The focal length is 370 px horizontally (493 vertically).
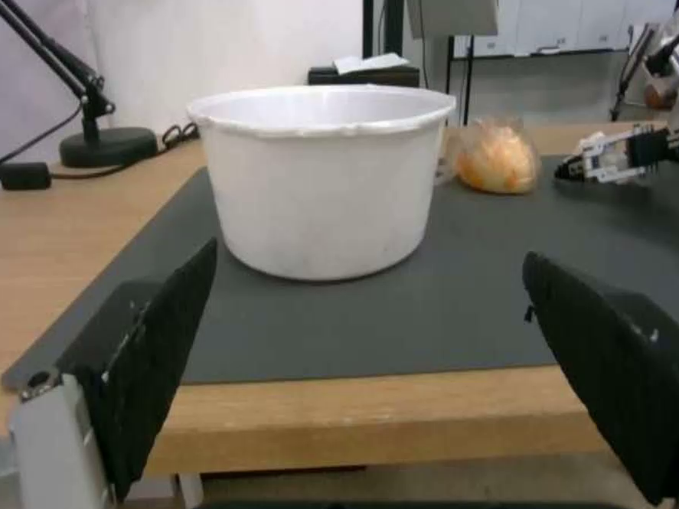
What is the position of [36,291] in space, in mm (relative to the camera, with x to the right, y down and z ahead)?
(-240, 22, 290)

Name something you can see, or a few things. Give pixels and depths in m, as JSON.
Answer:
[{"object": "bowl", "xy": [320, 182], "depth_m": 0.249}]

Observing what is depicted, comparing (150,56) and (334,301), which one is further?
(150,56)

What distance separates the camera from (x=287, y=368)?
0.224 meters

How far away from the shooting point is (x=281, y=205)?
0.849 ft

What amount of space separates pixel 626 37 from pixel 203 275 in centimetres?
356.5

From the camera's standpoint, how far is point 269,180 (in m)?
0.251

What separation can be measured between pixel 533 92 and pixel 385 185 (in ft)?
10.416

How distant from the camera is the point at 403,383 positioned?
0.218 meters

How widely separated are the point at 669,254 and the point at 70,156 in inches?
29.63

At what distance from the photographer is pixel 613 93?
2935 mm

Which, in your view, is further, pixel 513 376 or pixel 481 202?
pixel 481 202

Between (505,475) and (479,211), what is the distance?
991 mm

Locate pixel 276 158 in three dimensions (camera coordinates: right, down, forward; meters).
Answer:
(-0.041, -0.047, 0.243)

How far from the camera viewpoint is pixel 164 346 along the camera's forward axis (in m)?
0.091

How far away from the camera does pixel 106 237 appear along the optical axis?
367mm

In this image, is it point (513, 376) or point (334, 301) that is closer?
point (513, 376)

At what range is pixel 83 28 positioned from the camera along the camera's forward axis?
27.09 inches
